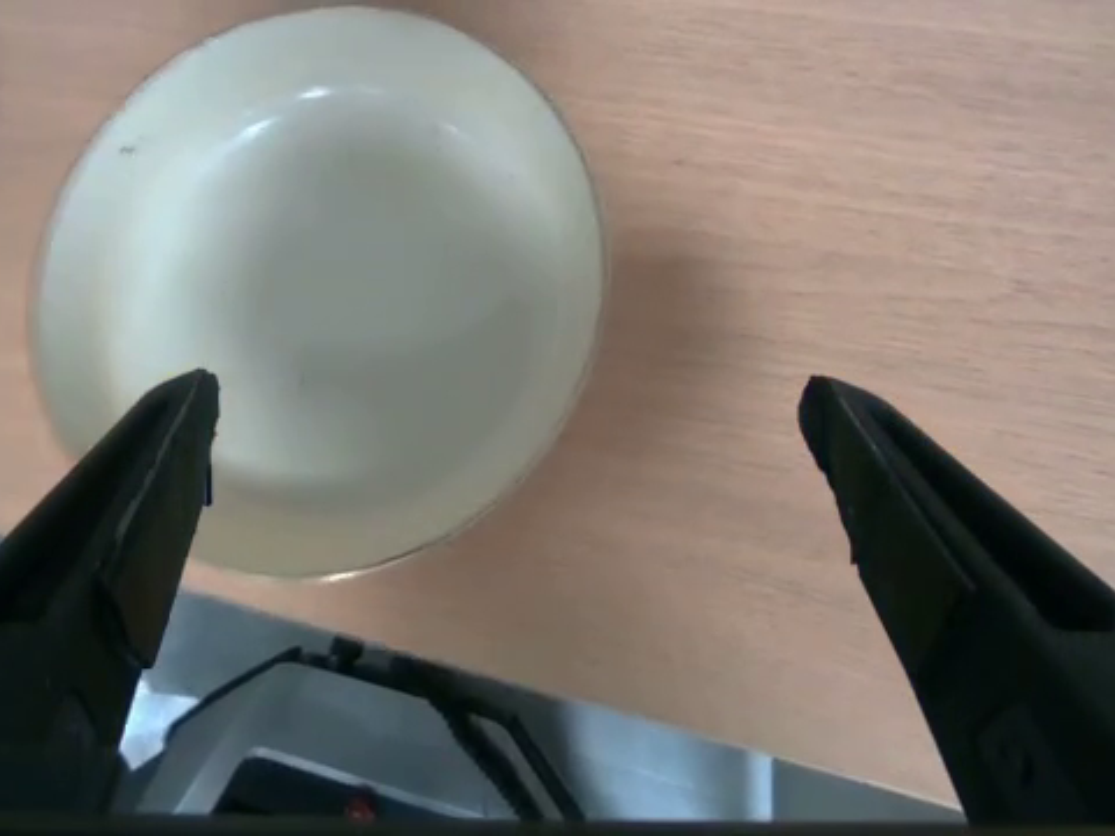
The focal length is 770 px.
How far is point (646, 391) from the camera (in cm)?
18.6
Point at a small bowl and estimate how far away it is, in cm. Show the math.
Position in the image: (321, 279)
Opposite edges: (117, 113), (534, 465)
Apparent size = √((534 − 117)² + (465 − 113)²) = 546 px
Actual size ≈ 14.3 cm
Depth = focal length × actual size / apparent size = 770 × 14.3 / 546 = 20.2 cm
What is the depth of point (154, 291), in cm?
21.0
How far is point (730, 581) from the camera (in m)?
0.17
